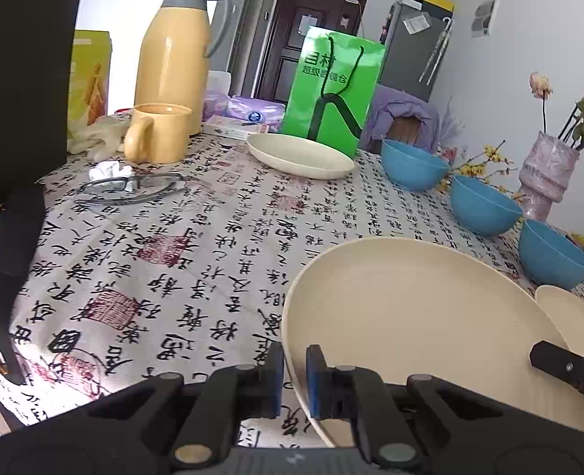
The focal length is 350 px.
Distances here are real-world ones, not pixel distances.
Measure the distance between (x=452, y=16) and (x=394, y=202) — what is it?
322.2cm

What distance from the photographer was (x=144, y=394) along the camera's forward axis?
7.9 centimetres

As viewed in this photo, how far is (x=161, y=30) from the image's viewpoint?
51.7cm

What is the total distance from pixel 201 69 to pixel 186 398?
63.2 cm

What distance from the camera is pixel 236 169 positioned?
1.771ft

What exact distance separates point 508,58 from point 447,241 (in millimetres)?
1878

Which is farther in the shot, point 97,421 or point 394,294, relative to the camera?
point 394,294

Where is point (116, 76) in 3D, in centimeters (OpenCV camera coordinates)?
(-162.1, -152.4, 270.6)

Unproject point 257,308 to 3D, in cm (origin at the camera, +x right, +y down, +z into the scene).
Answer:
(-2.7, 5.5, 27.2)

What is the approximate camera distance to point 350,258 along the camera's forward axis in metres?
0.23

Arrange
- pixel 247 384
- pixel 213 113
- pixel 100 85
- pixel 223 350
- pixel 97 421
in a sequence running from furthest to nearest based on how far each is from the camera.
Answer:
pixel 213 113 > pixel 100 85 > pixel 223 350 > pixel 247 384 > pixel 97 421

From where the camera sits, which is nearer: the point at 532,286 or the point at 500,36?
the point at 532,286

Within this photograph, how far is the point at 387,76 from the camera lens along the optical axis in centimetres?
299.9

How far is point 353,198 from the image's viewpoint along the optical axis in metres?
0.55

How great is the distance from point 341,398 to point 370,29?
523.5 cm

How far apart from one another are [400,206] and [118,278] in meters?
0.46

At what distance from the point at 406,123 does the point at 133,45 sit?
258.1 cm

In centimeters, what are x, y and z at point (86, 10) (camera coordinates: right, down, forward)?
(-195.7, -222.6, 237.7)

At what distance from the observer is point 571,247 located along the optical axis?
47.8cm

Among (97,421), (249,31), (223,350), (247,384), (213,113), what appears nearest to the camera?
(97,421)

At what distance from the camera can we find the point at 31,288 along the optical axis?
0.715ft

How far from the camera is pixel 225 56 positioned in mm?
3187

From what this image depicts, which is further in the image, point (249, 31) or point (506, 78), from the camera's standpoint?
point (249, 31)
